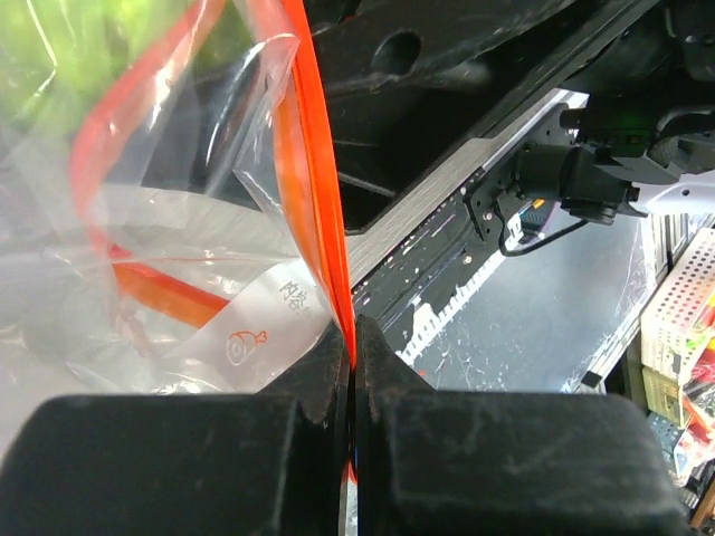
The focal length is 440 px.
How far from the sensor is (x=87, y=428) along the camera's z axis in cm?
3.3

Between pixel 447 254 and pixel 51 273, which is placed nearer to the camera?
pixel 51 273

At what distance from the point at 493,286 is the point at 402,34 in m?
0.506

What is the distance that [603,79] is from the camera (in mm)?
170

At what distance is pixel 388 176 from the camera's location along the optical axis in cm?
12.1

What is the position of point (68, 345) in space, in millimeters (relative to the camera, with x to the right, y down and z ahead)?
(-200, 52, 300)

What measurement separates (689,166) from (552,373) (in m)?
0.574

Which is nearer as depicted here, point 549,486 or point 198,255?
point 549,486

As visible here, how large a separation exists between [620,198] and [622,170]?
22.2 cm

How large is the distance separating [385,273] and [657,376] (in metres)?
0.886

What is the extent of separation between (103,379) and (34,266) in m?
0.092

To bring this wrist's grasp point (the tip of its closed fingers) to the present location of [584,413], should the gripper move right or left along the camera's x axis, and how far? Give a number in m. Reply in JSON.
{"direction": "right", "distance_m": 0.020}

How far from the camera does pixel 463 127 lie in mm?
98

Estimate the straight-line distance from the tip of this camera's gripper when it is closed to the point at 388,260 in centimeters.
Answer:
29.4

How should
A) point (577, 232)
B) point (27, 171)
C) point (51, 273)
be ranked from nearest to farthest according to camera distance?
point (27, 171) → point (51, 273) → point (577, 232)

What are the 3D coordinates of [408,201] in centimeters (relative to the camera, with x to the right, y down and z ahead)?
(5.0, -6.8, 43.6)

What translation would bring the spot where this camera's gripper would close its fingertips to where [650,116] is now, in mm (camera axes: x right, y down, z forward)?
(127, -82, 34)

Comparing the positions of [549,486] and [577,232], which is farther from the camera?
[577,232]

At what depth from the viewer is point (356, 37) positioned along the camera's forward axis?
0.281 feet

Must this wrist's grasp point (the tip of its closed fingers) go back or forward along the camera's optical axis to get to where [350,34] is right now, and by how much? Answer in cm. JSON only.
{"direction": "back", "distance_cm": 6.3}

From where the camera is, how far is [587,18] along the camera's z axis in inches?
2.96

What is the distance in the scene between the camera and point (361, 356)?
10.3 cm

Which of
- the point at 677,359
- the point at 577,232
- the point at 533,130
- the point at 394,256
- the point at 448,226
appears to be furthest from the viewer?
the point at 677,359

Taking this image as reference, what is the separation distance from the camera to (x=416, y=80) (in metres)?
0.083

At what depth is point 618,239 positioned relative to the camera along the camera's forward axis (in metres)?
0.739

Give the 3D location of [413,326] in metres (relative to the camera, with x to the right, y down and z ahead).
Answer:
(0.063, 0.062, 0.487)

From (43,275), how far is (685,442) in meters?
1.490
